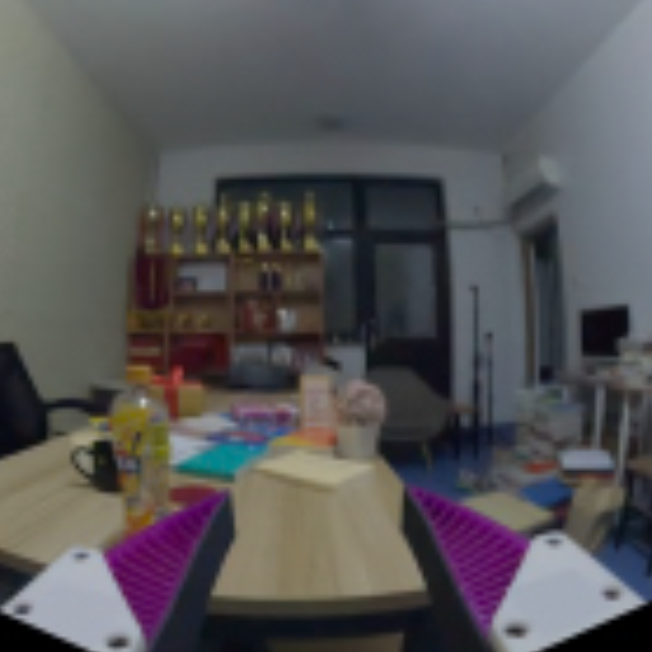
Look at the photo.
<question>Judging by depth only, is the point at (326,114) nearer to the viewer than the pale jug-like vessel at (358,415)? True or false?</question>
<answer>false</answer>
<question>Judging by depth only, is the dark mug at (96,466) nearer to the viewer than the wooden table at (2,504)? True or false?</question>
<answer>false</answer>
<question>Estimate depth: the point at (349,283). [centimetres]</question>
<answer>About 403.9 cm.</answer>
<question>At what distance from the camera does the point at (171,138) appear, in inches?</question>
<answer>Maybe 143.3 in.</answer>
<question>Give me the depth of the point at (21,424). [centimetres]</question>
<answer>145.1 cm.</answer>
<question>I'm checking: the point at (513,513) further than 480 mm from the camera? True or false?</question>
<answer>true</answer>
